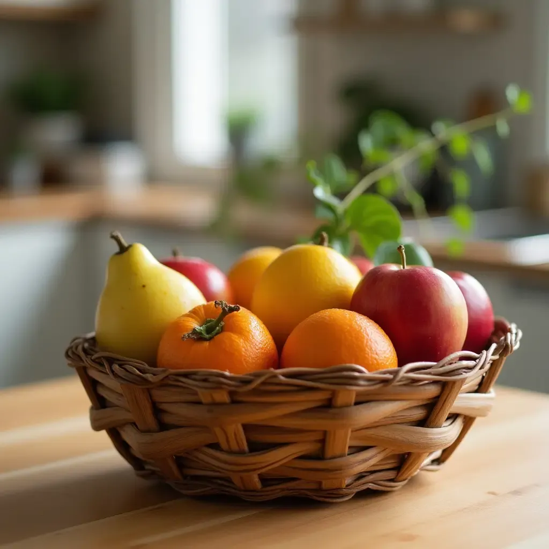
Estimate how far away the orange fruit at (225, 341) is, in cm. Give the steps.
Endpoints: (159, 342), (277, 351)
True size: about 7.3 cm
Apparent size = sqrt((277 - 159)^2 + (351 - 342)^2) = 118 px
Focal length: about 1570 px
Depth = focal length * true size / apparent size = 1570 * 7.3 / 118 = 97.1 cm
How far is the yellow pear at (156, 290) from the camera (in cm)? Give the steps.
Endpoints: (112, 233), (205, 303)
True size: about 7.6 cm
Apparent size = sqrt((205 - 112)^2 + (303 - 233)^2) = 116 px
Depth = focal length * true size / apparent size = 1570 * 7.6 / 116 = 102.9 cm
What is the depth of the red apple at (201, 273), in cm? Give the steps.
Endpoints: (172, 252), (233, 303)
True size: about 5.5 cm
Apparent size = sqrt((233 - 172)^2 + (303 - 252)^2) = 80 px
Depth = focal length * true size / apparent size = 1570 * 5.5 / 80 = 107.9 cm
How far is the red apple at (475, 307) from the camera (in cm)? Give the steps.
Endpoints: (462, 271), (479, 353)
True size: about 5.6 cm
Apparent size = sqrt((479 - 462)^2 + (353 - 271)^2) = 84 px
Depth = focal length * true size / apparent size = 1570 * 5.6 / 84 = 104.7 cm
